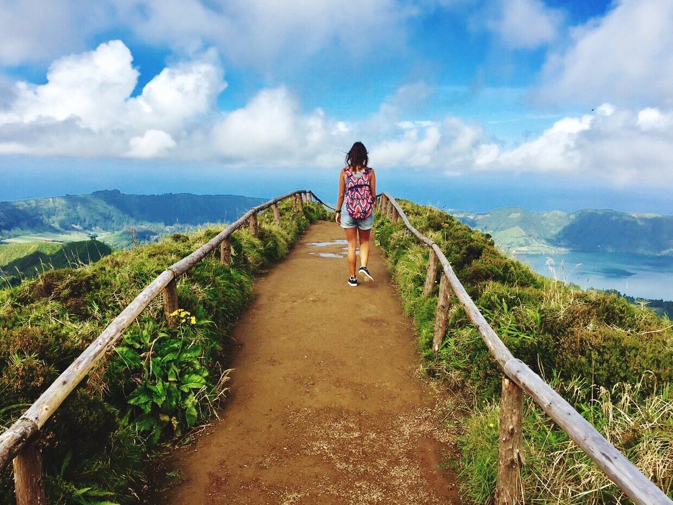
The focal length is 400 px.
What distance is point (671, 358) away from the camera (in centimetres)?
447

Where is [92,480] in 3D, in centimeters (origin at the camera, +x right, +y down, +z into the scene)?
(-181, 169, 296)

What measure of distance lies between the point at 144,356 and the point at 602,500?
13.7ft

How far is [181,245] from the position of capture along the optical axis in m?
8.01

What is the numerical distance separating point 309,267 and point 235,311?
356cm

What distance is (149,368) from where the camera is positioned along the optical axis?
4189mm

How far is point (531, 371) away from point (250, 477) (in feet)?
8.22

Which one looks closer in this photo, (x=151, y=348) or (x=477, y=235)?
(x=151, y=348)

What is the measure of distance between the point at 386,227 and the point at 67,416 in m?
10.6

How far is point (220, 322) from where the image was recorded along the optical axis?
5964 mm

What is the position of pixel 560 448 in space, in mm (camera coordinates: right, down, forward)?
(1855, 1619, 3326)

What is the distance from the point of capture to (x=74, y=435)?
9.77 ft

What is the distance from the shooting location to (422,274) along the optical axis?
7.78 meters

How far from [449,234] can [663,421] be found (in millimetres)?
7250

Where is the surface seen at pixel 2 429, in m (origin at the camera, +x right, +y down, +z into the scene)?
(-2.42, 1.28, 2.89)

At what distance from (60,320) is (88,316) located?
0.34 m

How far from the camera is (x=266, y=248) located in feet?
32.9

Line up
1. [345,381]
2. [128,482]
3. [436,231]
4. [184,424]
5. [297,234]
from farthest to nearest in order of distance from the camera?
[297,234] → [436,231] → [345,381] → [184,424] → [128,482]

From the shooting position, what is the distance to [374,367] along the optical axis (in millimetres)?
5417

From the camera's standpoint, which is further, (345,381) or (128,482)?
(345,381)

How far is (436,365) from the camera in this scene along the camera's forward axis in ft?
17.3

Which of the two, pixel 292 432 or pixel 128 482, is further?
pixel 292 432

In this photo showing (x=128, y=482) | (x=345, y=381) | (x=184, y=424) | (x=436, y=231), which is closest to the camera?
(x=128, y=482)
